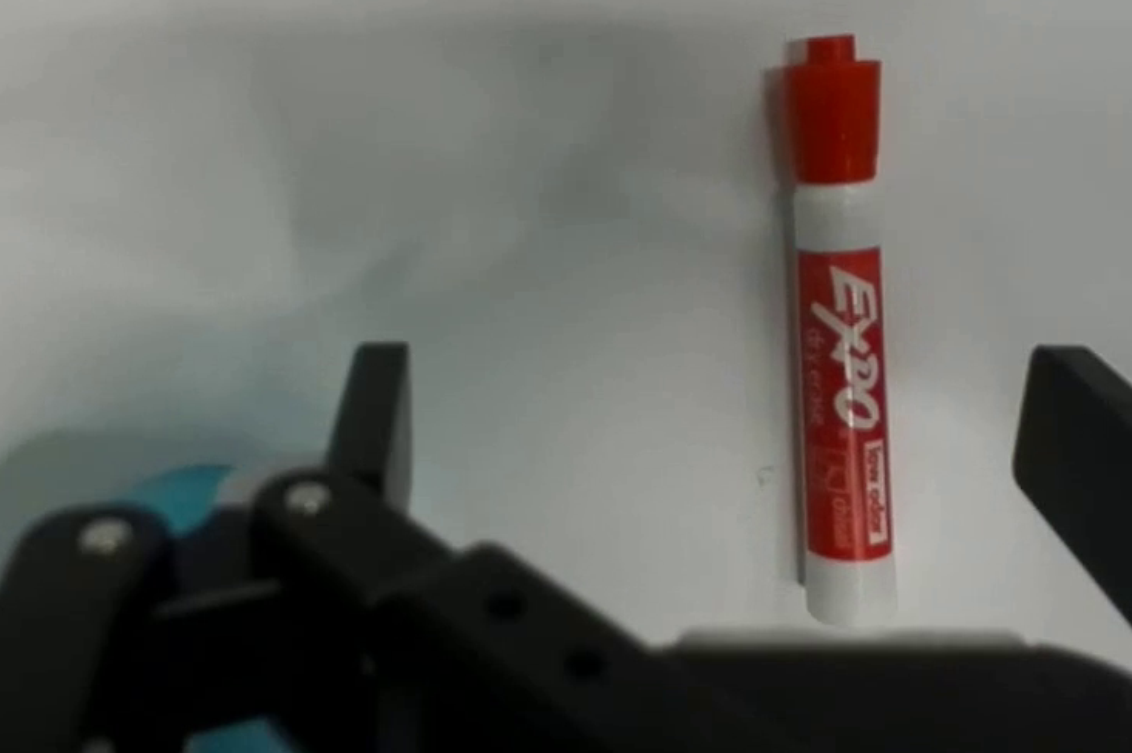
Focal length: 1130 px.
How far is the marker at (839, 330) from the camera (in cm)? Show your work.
Physical size ≈ 1.7 cm
Edges: (794, 332), (882, 329)
Apparent size = √((882 - 794)² + (332 - 329)²) = 88 px
Depth = focal length · physical size / apparent size = 1130 · 1.7 / 88 = 21.8 cm
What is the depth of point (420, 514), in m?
0.250
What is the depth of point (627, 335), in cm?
24.0
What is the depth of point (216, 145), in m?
0.238
